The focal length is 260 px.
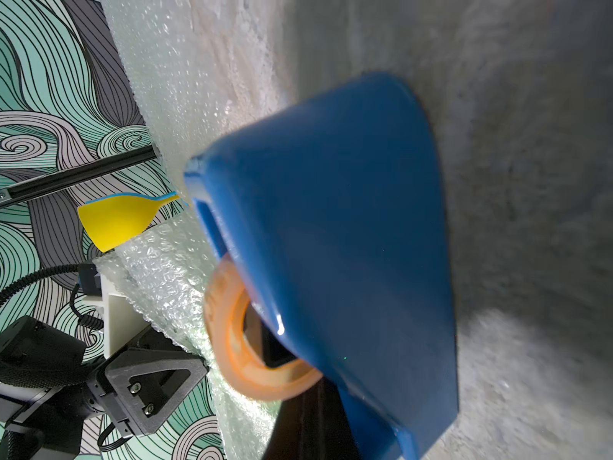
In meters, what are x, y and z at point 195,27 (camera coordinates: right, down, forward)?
(-0.062, -0.105, 0.143)

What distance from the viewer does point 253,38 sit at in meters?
0.104

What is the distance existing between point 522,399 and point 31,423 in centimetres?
39.2

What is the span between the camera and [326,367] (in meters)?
0.060

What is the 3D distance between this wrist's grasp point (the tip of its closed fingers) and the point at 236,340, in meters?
0.040

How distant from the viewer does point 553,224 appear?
4.9 centimetres

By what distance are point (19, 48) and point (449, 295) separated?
0.658 metres

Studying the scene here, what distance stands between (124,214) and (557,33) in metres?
0.568

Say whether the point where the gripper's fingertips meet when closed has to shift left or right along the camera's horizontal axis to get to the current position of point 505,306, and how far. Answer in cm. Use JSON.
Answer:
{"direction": "right", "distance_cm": 4.8}

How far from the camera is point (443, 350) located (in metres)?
0.079

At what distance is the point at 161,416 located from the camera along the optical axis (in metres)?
0.221

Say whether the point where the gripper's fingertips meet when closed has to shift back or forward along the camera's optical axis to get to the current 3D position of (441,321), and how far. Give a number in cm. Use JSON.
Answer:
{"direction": "back", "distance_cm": 2.0}

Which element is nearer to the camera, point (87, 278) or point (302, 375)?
point (302, 375)

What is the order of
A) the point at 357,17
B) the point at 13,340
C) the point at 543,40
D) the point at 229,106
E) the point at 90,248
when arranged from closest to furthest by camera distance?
1. the point at 543,40
2. the point at 357,17
3. the point at 229,106
4. the point at 13,340
5. the point at 90,248

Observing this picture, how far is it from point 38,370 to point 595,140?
1.219 ft

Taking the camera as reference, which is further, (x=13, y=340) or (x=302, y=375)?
(x=13, y=340)

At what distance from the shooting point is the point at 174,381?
0.738 feet

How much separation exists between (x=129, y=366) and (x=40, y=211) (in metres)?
0.760

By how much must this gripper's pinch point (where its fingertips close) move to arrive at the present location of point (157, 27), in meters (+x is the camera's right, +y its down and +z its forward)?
(-0.112, -0.189, 0.094)

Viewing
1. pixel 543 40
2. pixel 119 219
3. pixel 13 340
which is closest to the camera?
pixel 543 40

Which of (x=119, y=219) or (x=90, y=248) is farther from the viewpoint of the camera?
(x=90, y=248)

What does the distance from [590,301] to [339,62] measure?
0.077m

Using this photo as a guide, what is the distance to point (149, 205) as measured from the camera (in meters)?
0.506

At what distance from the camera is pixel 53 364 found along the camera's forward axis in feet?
0.805

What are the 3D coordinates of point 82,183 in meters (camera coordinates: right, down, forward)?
(-0.641, -0.124, 0.742)

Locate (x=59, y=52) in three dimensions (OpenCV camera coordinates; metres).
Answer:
(-0.421, -0.281, 0.439)

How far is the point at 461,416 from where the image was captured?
9.5 centimetres
